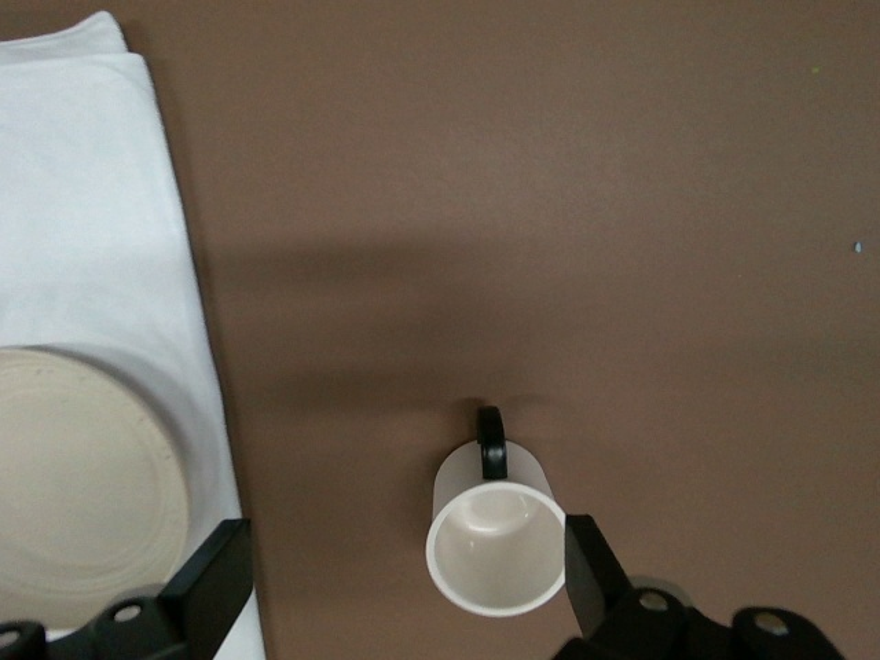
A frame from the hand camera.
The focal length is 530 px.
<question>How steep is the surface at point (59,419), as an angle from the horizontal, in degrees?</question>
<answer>1 degree</answer>
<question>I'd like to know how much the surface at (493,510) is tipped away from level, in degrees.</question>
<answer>6 degrees</answer>
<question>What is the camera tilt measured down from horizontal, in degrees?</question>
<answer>78 degrees</answer>
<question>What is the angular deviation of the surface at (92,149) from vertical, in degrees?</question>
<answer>90 degrees</answer>
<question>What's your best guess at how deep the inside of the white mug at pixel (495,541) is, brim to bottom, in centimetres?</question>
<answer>8 cm</answer>
